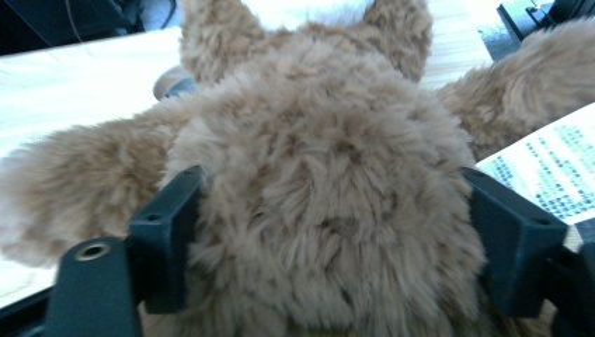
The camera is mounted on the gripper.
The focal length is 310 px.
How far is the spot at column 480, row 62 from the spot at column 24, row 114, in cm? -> 39.9
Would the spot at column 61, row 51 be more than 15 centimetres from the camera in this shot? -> yes
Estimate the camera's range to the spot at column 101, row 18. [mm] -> 1302
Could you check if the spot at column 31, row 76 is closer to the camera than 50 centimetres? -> yes
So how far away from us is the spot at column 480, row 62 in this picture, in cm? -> 22.0
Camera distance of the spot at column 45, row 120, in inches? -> 10.9
